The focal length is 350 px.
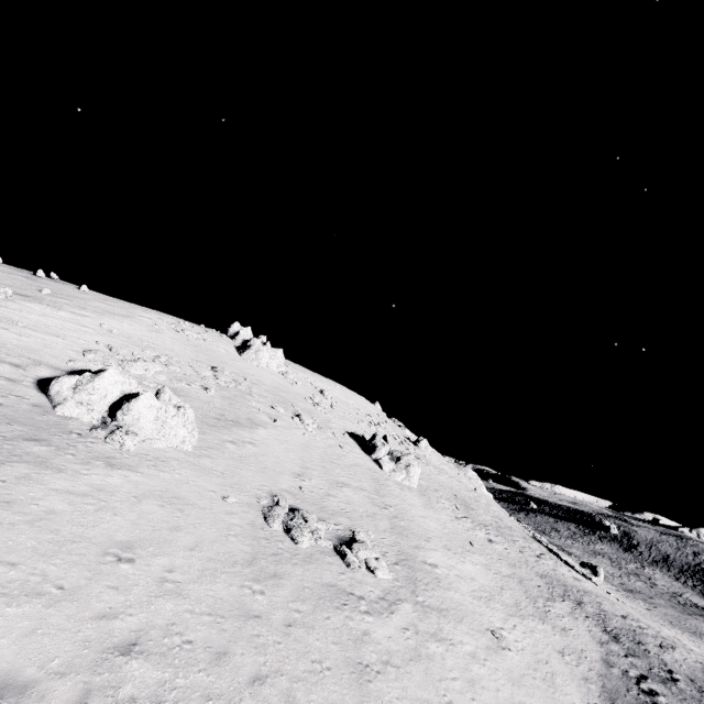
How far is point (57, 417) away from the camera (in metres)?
16.1

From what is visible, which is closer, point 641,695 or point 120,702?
point 120,702

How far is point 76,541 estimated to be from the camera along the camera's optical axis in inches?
413

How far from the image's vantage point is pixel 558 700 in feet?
47.9

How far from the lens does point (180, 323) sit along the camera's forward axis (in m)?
43.4

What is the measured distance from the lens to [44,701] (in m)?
6.77

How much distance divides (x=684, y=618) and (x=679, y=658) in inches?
1505

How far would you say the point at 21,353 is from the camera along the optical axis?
20.2 metres

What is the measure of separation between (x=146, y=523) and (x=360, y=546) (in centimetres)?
996

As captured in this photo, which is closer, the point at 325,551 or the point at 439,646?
the point at 439,646

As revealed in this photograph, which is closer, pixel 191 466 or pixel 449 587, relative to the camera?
pixel 191 466

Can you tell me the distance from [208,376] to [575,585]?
35586 millimetres

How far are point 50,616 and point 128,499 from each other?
523 centimetres

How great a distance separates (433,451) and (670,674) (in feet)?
192

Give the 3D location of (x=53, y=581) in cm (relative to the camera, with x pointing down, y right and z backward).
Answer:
(591, -770, -907)

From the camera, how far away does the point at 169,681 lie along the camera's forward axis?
8125 millimetres

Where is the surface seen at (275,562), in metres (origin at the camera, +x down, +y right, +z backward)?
(8.42, -3.05, -14.06)

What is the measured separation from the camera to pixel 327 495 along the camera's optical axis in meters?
22.6

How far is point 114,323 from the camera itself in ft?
108

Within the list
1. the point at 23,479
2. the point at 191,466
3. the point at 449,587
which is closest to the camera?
the point at 23,479

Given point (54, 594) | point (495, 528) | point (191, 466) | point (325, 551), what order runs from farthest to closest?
point (495, 528) → point (191, 466) → point (325, 551) → point (54, 594)

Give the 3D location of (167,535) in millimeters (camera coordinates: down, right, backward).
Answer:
(6557, -6596, -12602)

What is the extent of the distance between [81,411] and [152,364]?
1038 cm
